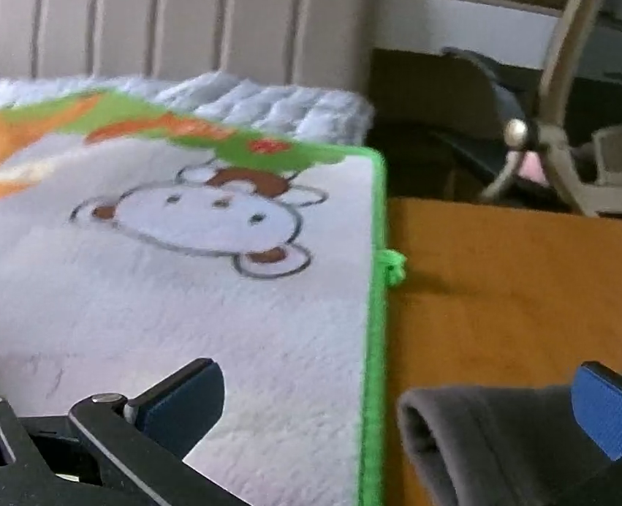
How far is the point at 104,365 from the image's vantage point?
0.29 meters

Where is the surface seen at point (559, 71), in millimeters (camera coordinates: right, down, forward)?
(432, -324, 860)

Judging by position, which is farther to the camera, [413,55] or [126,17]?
[413,55]

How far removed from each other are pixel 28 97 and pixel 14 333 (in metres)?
1.01

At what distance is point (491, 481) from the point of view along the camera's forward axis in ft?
0.63

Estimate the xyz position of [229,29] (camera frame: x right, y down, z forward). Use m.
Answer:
(-0.220, -0.556, 1.293)

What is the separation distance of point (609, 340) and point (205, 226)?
0.34m

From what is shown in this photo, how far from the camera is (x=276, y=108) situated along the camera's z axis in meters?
0.98

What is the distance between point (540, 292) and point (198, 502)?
394 millimetres

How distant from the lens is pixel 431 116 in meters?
1.73

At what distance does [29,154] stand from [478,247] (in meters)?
0.56

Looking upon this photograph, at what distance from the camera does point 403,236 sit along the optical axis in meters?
0.49

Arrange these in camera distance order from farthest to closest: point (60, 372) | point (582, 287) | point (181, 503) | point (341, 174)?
point (341, 174)
point (582, 287)
point (60, 372)
point (181, 503)

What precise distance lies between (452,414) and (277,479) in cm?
8.2

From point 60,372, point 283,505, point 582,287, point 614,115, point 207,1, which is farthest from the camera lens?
point 207,1

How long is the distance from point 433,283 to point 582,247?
0.619 ft

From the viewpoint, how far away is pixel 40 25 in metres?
1.33

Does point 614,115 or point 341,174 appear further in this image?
point 614,115

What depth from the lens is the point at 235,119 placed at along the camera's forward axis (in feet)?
3.02

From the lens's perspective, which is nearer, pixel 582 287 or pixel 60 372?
pixel 60 372

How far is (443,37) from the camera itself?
1328mm

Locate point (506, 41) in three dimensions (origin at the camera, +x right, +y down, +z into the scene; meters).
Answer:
(0.509, -0.566, 1.314)

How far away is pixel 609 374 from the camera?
11.8 cm
